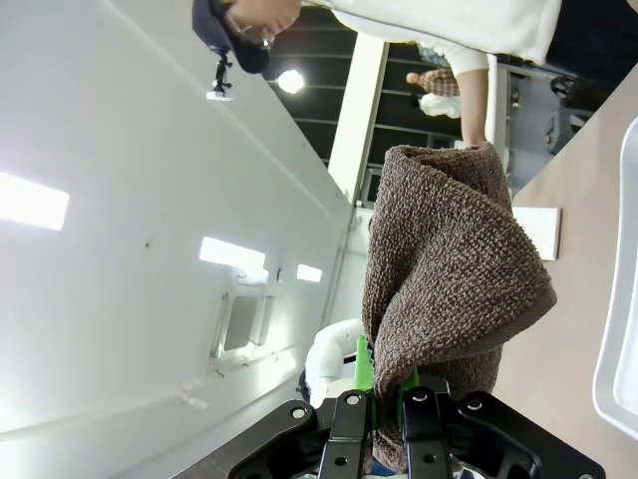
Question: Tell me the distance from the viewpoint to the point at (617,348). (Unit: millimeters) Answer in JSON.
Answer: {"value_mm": 309}

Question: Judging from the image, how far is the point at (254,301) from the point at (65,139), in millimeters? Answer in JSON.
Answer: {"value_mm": 2355}

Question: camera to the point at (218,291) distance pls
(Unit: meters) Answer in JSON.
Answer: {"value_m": 2.871}

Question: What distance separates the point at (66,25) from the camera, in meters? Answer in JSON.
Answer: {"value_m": 1.156}

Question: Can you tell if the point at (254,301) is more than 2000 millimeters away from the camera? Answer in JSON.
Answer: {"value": true}

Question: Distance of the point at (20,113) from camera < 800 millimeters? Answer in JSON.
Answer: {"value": false}

